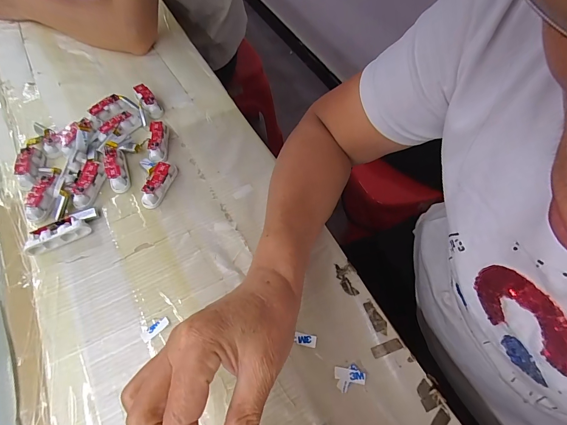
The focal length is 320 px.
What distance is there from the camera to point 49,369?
286 mm

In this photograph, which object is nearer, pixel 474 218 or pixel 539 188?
pixel 539 188

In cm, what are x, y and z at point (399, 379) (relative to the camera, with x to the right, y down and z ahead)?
(10.2, 14.8, 28.4)

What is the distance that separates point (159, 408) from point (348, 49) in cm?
120.6

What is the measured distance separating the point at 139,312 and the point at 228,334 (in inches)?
6.43

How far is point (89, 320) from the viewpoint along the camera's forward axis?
1.011ft

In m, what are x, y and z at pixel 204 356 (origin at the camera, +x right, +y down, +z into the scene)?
(-0.046, 0.083, 0.182)

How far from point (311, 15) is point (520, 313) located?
1.318 metres

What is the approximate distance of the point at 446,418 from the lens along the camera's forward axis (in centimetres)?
27.2

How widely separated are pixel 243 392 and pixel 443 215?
36.6cm

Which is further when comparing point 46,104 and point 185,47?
point 185,47

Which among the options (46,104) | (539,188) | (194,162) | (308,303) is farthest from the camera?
(46,104)

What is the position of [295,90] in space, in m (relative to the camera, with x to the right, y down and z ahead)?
(0.061, -0.640, 1.676)

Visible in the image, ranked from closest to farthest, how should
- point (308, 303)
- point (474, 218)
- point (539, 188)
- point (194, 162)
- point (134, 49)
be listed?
point (539, 188) < point (474, 218) < point (308, 303) < point (194, 162) < point (134, 49)

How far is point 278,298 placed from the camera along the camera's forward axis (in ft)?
0.728

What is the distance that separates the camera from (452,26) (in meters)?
0.231

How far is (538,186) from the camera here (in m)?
0.220

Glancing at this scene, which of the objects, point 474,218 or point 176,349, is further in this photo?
point 474,218

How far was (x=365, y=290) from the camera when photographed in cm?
32.4

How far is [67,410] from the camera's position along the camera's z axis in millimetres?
270

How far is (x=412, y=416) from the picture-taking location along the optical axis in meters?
0.273

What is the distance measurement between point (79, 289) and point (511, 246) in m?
0.396

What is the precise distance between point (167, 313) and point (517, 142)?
1.070ft
